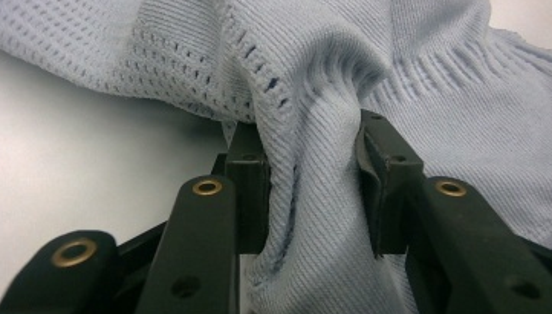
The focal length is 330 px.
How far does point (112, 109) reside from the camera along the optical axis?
0.433 ft

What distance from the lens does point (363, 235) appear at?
0.081 meters

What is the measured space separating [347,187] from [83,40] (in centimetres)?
10.2

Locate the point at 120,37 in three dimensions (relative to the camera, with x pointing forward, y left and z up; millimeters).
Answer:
(117, 54, 42)

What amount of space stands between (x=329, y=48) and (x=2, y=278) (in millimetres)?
112

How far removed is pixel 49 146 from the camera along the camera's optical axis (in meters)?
0.118

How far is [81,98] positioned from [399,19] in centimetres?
12.5

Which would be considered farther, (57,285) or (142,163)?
(142,163)

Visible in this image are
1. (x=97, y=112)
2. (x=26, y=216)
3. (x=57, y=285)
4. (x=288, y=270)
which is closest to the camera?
(x=57, y=285)

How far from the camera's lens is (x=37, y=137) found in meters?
0.119

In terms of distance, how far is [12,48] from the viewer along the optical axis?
0.114 meters

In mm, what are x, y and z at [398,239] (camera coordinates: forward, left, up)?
(80, -30, -20)

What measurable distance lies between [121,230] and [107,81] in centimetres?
4.8

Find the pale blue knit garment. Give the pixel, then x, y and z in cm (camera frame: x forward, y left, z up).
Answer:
(422,65), at (11.6, -5.3, 3.3)

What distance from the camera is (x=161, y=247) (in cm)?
5.8

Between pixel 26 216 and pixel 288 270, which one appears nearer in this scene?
pixel 288 270

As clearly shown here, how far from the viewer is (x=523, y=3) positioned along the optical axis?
0.247 metres

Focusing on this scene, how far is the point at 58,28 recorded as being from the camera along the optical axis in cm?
11.4
